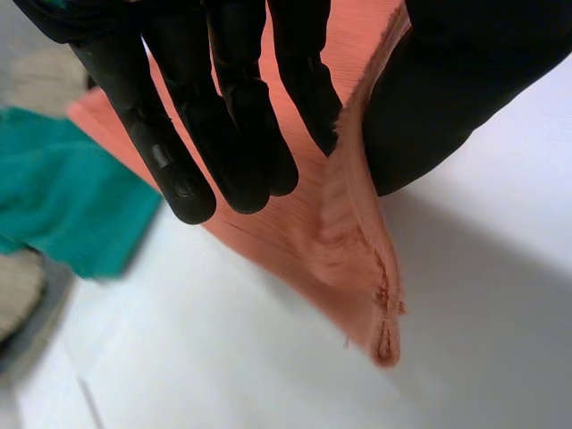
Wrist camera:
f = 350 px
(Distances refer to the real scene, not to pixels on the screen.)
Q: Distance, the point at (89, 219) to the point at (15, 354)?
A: 12.5 cm
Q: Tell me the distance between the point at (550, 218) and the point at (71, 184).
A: 35.2 cm
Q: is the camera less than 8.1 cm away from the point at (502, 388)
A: No
